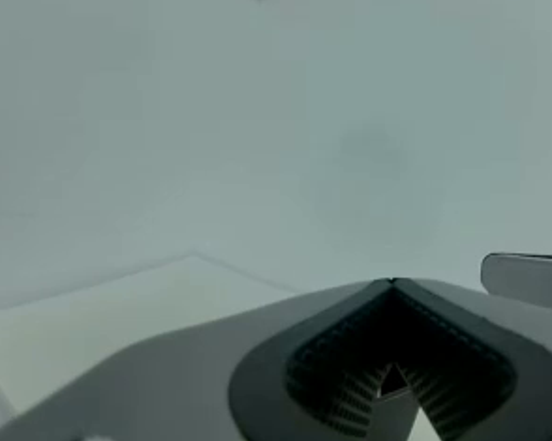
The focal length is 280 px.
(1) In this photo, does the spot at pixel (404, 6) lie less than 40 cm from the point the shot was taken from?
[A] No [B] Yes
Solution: A
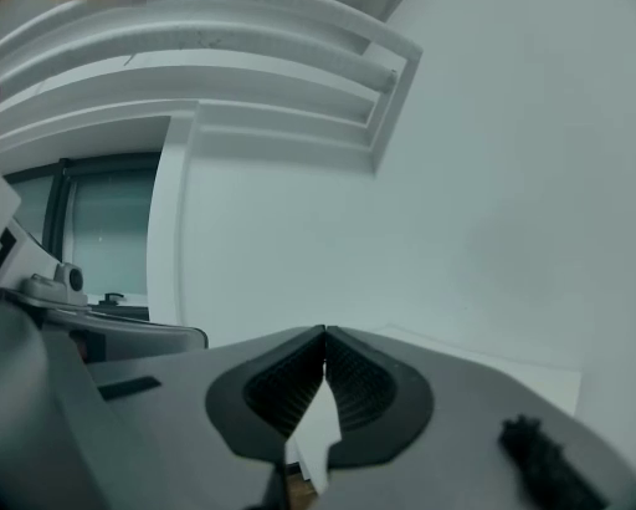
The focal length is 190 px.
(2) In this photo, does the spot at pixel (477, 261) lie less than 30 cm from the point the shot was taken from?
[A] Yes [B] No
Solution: B
